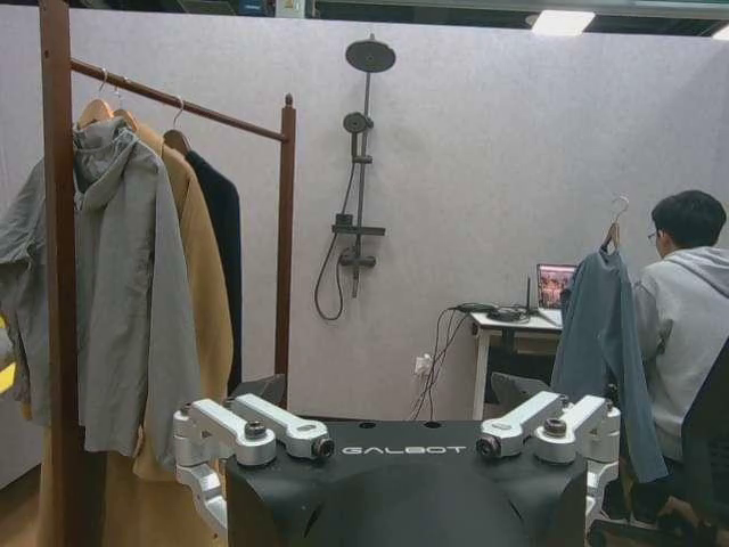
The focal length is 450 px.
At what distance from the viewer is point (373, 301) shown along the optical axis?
244.8 cm

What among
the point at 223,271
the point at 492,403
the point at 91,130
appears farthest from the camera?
the point at 492,403

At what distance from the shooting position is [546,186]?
2.357 metres

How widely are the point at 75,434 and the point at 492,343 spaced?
174.0cm

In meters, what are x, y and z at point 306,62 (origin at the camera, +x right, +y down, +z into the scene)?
(-0.312, -1.140, 2.337)

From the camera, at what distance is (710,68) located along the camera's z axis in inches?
89.40

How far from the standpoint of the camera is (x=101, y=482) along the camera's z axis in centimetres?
103.3

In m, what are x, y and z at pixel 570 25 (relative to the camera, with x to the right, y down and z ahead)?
(2.200, -2.759, 4.828)

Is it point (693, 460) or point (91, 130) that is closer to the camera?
point (91, 130)

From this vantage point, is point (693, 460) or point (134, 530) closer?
point (134, 530)

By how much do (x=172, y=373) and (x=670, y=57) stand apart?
2719 millimetres

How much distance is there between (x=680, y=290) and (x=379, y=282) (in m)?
1.399

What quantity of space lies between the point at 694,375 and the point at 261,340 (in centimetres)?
194.4

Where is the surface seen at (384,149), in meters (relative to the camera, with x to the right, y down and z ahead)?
(0.093, -0.687, 2.369)

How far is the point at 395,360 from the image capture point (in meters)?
2.475

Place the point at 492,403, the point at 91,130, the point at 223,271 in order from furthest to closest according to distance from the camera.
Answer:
1. the point at 492,403
2. the point at 223,271
3. the point at 91,130

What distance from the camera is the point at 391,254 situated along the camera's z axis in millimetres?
2420

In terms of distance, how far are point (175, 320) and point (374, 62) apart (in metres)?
1.624

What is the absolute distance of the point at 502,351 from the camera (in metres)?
2.185

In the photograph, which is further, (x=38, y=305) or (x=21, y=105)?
(x=21, y=105)

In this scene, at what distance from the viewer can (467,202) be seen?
2380mm

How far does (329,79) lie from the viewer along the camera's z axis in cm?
234.3

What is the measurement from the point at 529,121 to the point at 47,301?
7.308 ft
